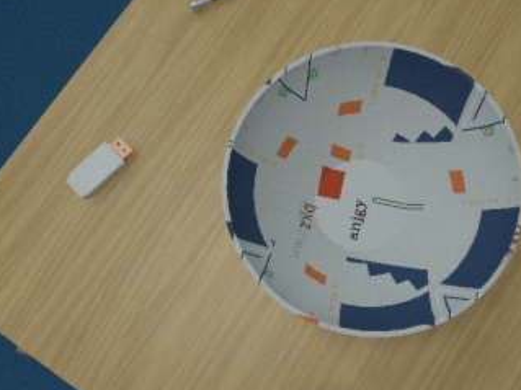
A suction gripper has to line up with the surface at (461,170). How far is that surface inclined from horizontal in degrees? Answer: approximately 51°
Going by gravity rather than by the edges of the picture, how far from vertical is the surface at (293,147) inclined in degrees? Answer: approximately 41°
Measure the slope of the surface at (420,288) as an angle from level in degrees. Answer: approximately 53°
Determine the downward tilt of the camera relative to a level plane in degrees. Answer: approximately 76°
